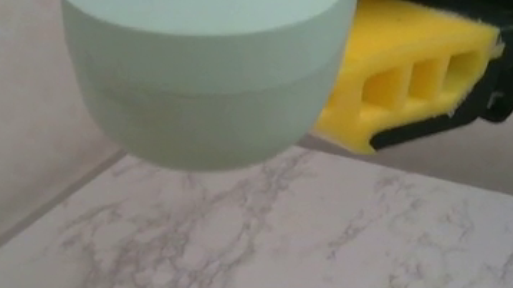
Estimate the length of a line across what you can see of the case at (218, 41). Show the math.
Physical size ≈ 3.8 cm
Endpoints: (61, 9), (338, 66)
Size in the image = √((338 - 61)² + (66 - 9)²) = 283 px
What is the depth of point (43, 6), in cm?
65.3
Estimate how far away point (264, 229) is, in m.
0.639
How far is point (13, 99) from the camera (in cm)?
65.1
